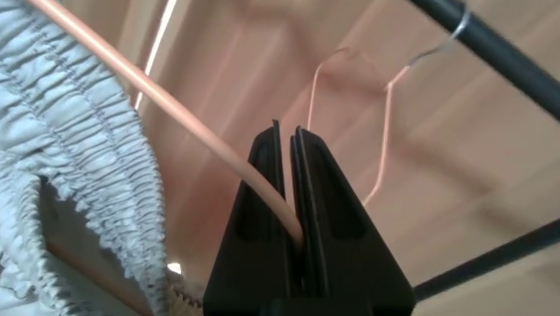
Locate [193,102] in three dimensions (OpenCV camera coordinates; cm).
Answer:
(-17.5, -11.3, 64.1)

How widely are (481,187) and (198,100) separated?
1.815 ft

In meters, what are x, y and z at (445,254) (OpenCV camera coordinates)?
(0.359, 0.210, 0.720)

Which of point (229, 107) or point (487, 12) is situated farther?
point (229, 107)

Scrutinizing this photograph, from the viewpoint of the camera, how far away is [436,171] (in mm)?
597

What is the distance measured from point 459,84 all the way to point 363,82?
140mm

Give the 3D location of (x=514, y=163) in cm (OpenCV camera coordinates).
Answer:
(38.7, 1.0, 54.6)

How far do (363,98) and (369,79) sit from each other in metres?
0.036

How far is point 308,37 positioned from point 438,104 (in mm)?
232

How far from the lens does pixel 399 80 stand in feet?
1.696

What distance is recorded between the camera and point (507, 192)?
58.4 centimetres

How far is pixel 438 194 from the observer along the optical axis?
62.4cm

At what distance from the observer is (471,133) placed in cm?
53.6

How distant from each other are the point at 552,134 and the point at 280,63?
433 millimetres

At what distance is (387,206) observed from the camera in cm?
67.8

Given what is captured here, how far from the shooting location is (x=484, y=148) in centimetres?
54.4

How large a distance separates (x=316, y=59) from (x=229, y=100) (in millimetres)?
187

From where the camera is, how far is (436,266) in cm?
74.9

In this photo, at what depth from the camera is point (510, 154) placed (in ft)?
1.762
